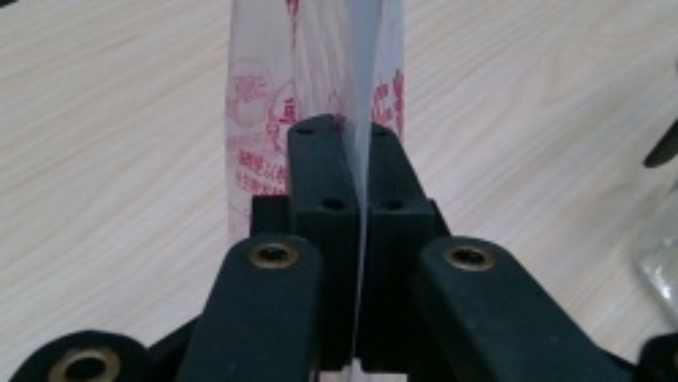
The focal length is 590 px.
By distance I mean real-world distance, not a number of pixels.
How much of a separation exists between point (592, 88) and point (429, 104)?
0.344ft

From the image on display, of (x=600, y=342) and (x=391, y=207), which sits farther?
(x=600, y=342)

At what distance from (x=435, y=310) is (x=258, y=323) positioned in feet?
0.071

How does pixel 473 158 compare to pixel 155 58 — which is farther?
pixel 155 58

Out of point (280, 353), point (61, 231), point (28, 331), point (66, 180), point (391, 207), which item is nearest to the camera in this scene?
point (280, 353)

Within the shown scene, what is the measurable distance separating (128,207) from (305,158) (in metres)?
0.244

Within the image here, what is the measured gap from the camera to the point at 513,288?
0.234ft

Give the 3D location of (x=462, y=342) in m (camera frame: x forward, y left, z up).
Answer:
(0.065, -0.013, -0.016)

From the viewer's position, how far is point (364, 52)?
89 mm

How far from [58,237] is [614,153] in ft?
1.021

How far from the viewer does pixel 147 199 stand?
0.319 metres

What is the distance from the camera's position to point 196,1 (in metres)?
0.445

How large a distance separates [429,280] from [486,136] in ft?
0.958

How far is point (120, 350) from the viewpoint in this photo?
60 mm

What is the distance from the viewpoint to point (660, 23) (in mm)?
428

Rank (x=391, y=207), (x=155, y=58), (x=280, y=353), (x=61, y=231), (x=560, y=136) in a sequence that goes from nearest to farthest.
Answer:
(x=280, y=353) → (x=391, y=207) → (x=61, y=231) → (x=560, y=136) → (x=155, y=58)

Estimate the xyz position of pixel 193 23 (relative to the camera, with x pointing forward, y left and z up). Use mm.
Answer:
(425, 108, 125)

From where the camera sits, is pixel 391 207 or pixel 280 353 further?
pixel 391 207

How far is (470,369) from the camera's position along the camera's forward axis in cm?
6.3

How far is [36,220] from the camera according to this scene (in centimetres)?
30.8

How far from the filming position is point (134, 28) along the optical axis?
42.0cm

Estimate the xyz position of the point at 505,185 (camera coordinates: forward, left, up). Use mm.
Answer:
(328, -90, 3)

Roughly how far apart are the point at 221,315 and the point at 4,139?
346mm
